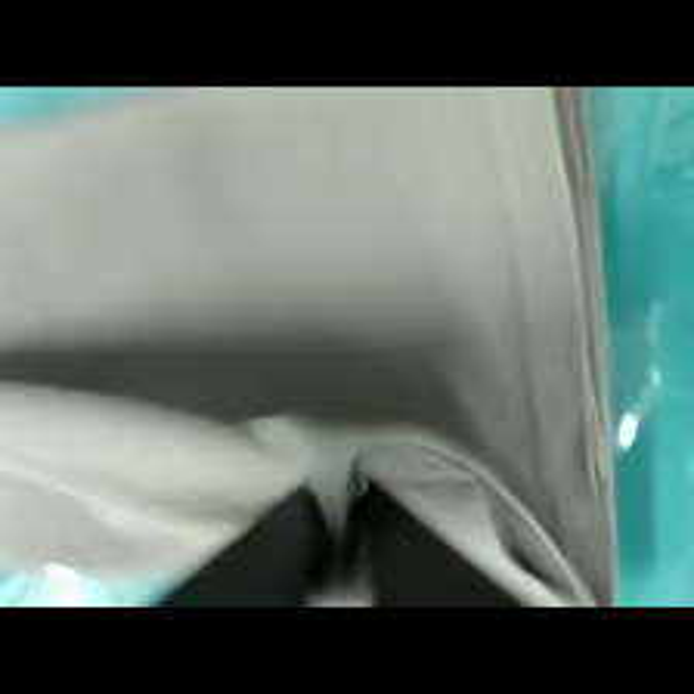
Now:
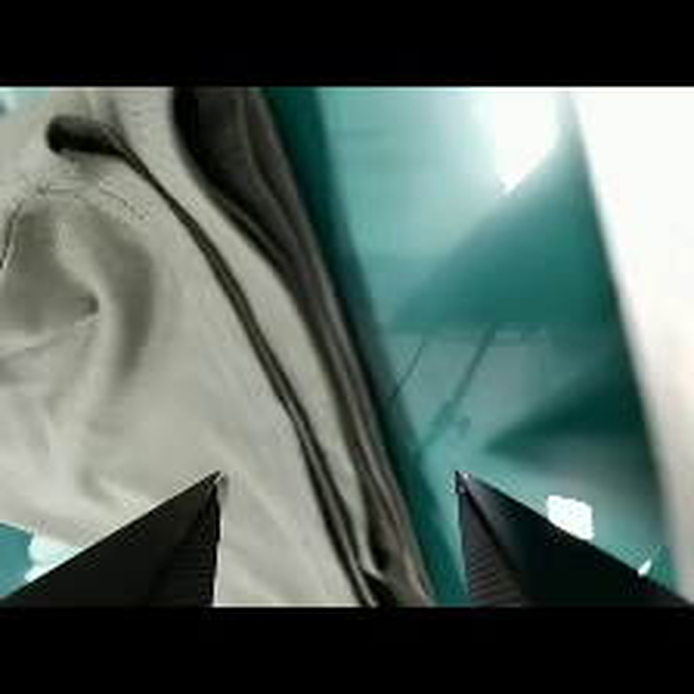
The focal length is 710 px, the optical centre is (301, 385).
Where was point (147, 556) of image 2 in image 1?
on the gripper
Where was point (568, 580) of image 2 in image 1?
on the gripper
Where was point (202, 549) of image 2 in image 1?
on the gripper
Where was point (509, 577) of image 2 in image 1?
on the gripper
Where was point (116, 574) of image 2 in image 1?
on the gripper
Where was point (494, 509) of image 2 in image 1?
on the gripper
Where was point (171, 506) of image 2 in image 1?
on the gripper
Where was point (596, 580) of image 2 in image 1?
on the gripper
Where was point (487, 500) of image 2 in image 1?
on the gripper
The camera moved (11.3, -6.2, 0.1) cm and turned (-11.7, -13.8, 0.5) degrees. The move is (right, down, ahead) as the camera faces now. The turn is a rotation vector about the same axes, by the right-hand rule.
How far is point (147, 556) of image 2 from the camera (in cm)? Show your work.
Same point in image 1: it moves with the camera, so can't triangulate
Estimated depth ≈ 12.0 cm
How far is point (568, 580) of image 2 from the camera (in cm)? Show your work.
Same point in image 1: it moves with the camera, so can't triangulate
Estimated depth ≈ 11.6 cm
